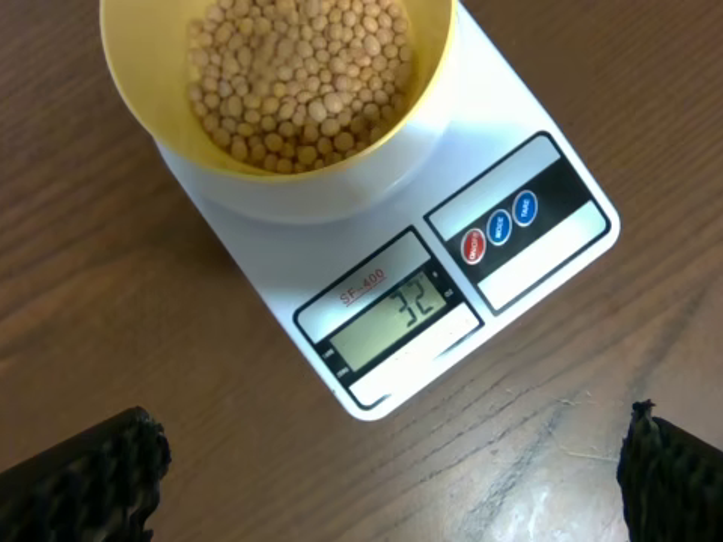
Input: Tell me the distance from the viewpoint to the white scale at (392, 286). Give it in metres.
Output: 0.219
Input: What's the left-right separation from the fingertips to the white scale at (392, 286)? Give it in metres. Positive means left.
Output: 0.002
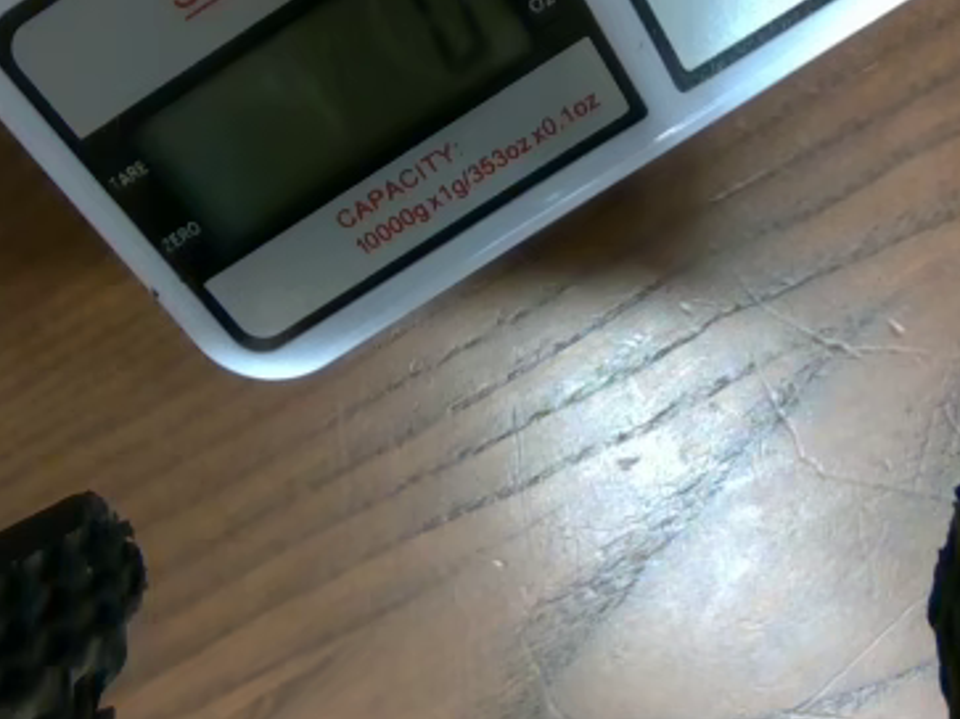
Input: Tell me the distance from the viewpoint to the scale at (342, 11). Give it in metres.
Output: 0.113
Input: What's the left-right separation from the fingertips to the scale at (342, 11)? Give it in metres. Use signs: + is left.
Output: 0.026
